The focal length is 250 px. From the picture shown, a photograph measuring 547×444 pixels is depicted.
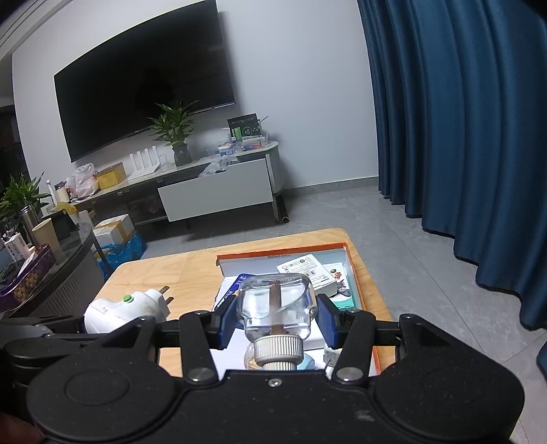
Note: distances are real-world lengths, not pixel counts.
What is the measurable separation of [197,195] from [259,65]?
89.8 cm

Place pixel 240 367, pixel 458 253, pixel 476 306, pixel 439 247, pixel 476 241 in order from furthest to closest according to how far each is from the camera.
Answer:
pixel 439 247
pixel 458 253
pixel 476 241
pixel 476 306
pixel 240 367

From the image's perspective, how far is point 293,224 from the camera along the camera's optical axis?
1405 mm

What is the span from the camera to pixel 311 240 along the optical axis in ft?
1.693

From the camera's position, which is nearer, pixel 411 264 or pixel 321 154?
pixel 411 264

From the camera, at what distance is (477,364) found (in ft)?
0.157

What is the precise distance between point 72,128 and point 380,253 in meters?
2.135

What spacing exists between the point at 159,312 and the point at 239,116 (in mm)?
1526

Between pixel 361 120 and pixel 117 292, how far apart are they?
1.608 metres

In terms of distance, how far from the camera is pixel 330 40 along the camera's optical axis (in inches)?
47.00

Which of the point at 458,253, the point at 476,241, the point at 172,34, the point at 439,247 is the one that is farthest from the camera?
the point at 172,34

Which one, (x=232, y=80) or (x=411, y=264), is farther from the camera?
(x=232, y=80)

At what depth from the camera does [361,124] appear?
147.4 cm

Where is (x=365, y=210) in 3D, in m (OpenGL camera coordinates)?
(0.519, 0.170, -1.410)

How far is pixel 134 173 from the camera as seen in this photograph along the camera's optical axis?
1470mm

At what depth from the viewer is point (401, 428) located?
3.6 cm

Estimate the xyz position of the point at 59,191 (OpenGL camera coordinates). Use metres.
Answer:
(-1.512, 0.342, -1.281)

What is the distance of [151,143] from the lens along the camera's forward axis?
145.2cm

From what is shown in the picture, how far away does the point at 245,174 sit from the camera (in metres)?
1.190

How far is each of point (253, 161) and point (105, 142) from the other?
3.733ft

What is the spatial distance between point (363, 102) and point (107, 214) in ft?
5.855

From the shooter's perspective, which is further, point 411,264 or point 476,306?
point 411,264

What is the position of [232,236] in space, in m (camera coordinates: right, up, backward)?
(-0.241, 0.021, -1.405)
